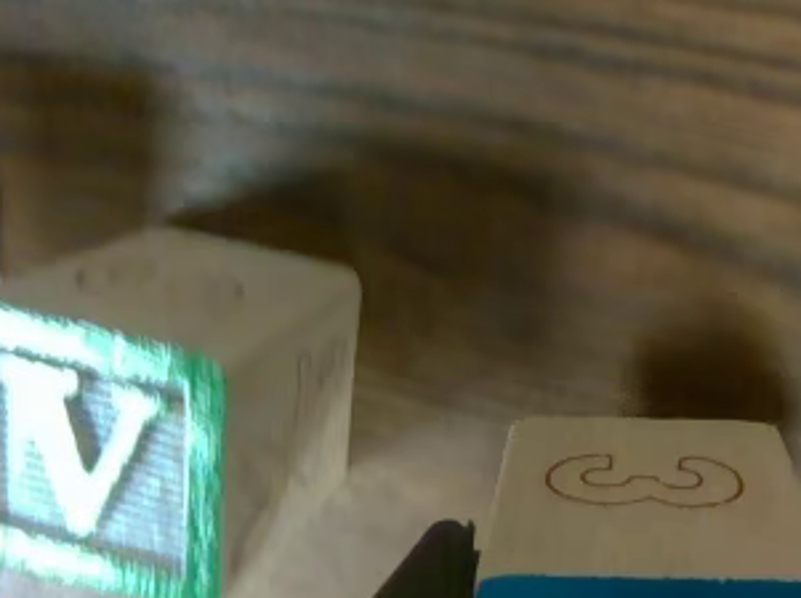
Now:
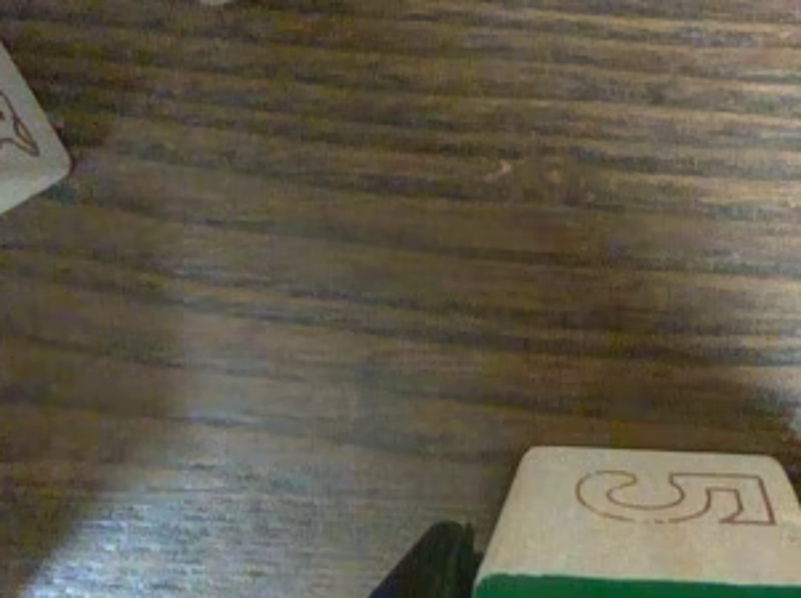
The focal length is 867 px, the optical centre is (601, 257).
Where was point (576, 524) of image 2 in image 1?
moved
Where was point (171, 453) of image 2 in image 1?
out of view
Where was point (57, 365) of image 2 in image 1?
out of view
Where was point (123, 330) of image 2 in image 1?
out of view
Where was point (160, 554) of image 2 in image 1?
out of view
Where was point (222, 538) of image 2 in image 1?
out of view
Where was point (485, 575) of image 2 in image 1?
on the gripper
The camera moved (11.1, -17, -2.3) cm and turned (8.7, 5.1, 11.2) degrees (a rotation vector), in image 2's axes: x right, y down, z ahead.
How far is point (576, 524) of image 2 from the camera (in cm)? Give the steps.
In image 1: it moved, so can't triangulate
Estimated depth ≈ 8.0 cm
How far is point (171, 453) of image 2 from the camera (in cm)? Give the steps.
In image 1: out of view, so can't triangulate
Estimated depth ≈ 10.7 cm
